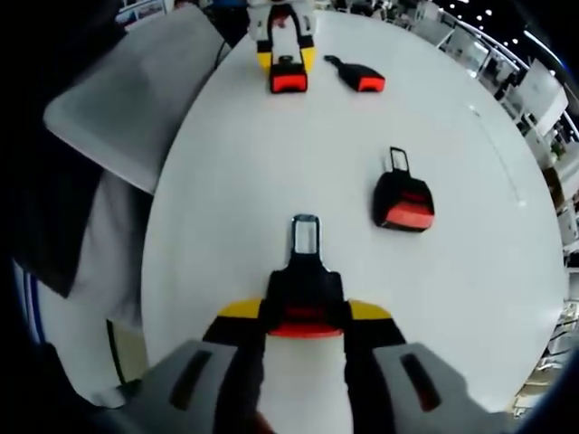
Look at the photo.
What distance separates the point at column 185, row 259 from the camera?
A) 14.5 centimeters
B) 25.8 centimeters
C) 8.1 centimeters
A
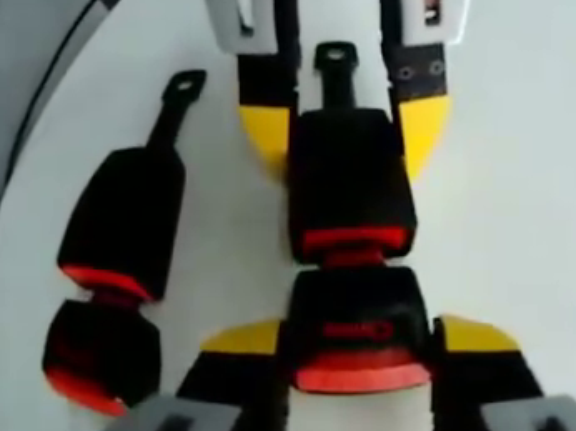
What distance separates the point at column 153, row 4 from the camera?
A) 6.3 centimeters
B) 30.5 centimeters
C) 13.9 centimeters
B
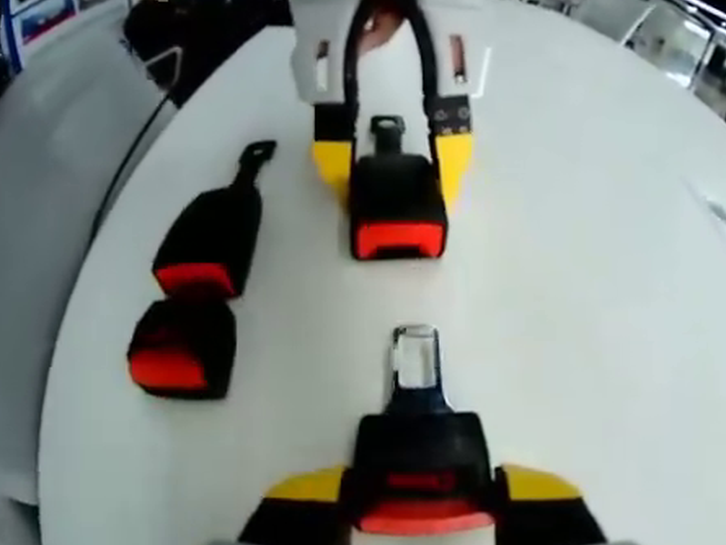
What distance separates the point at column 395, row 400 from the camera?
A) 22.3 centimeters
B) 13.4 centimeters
B
